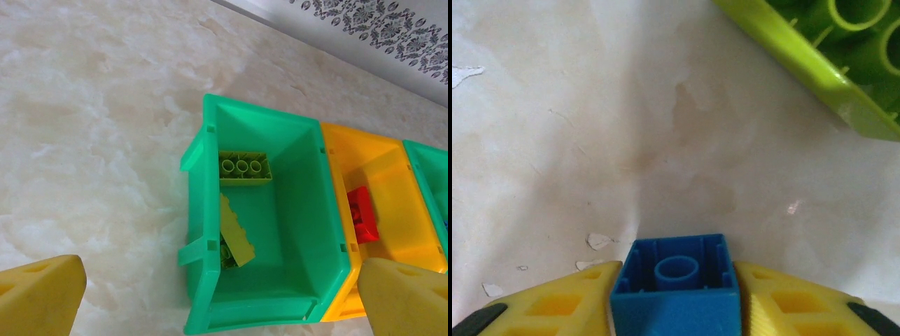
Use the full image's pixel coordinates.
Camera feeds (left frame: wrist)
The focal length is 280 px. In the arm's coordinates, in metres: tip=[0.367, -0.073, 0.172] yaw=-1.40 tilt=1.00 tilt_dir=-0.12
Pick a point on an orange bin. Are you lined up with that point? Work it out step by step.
Orange bin: pixel (392, 182)
Spot straight below the gripper: (141, 295)
Error right in the image ≈ 0.251 m
Error up in the image ≈ 0.121 m
Image right, in the arm's axes = (cos(yaw), sin(yaw)) = (cos(-1.40), sin(-1.40)) = (0.170, -0.985)
Image up, in the arm's axes = (-sin(yaw), cos(yaw)) = (0.985, 0.170)
Move = error right × image right + error up × image up = 0.251 × (0.170, -0.985) + 0.121 × (0.985, 0.170) = (0.162, -0.227) m
New position = tip + move = (0.367, -0.073) + (0.162, -0.227) = (0.529, -0.300) m
Distance to move = √(0.162² + (-0.227)²) = 0.279 m
Lined up (within 0.02 m)? 0.279 ≥ 0.02, so no
